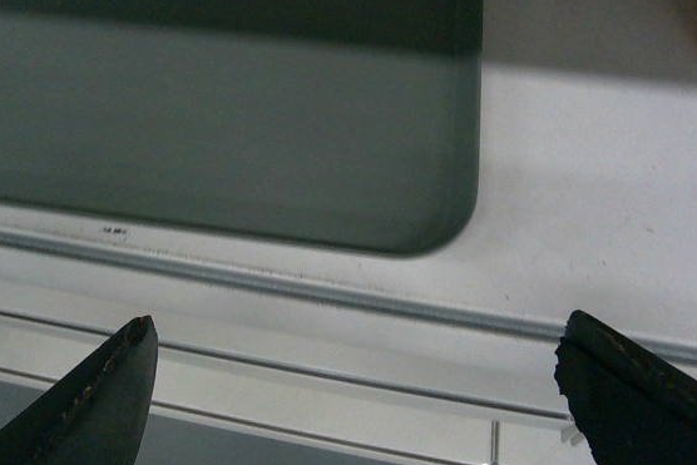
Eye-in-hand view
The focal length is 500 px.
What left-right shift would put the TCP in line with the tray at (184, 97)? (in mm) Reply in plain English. The left/right displacement of the tray at (184, 97) relative to the tool tip is 73 mm left.
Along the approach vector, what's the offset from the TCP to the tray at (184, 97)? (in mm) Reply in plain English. Measured along the approach axis, the fingertips are short of the tray at (184, 97) by 176 mm.
